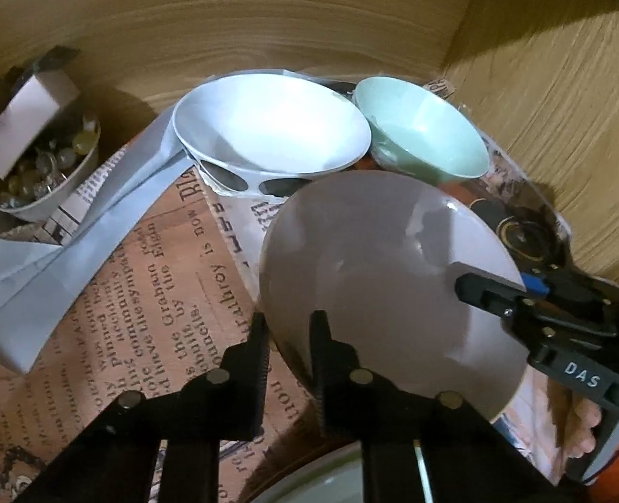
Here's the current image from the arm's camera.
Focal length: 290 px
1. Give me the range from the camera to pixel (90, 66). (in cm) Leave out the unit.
15.1
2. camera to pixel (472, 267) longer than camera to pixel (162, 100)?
No
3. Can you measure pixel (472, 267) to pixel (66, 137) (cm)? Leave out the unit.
29.3
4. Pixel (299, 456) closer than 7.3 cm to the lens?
No
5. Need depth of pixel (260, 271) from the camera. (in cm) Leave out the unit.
12.0
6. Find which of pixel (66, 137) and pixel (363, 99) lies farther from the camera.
pixel (363, 99)
